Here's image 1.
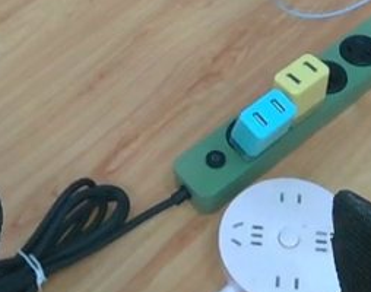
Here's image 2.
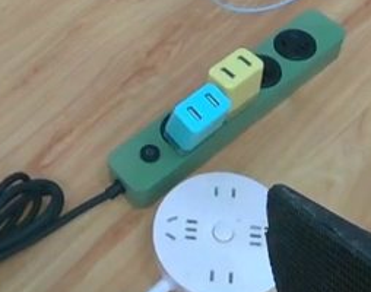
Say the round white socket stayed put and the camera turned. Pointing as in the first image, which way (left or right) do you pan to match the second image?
Right.

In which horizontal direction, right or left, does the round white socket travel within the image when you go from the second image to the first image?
Right.

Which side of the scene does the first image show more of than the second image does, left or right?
Left.

